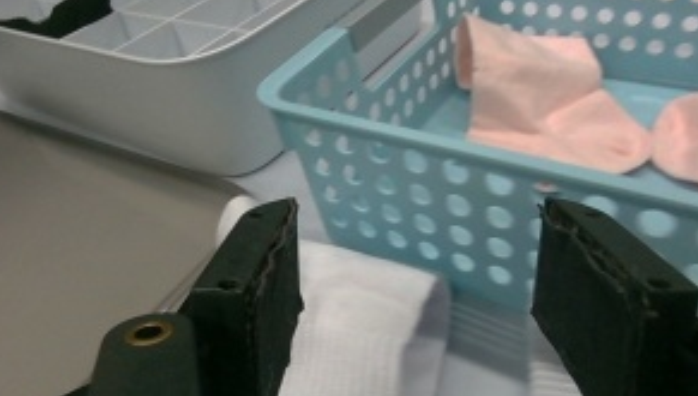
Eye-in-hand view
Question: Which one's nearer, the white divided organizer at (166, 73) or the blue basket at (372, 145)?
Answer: The blue basket is closest.

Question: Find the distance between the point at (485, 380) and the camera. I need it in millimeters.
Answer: It's about 184 millimeters away.

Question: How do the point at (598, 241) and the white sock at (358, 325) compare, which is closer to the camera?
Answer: The closer one is the point at (598, 241).

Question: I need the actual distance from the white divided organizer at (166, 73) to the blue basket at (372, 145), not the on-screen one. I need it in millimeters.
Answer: Looks like 129 millimeters.

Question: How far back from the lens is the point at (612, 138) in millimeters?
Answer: Approximately 261 millimeters.

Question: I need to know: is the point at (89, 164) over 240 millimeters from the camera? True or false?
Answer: True.

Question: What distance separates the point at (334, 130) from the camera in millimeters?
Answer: 184 millimeters.

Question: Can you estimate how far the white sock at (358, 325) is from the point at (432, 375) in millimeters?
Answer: Close to 36 millimeters.

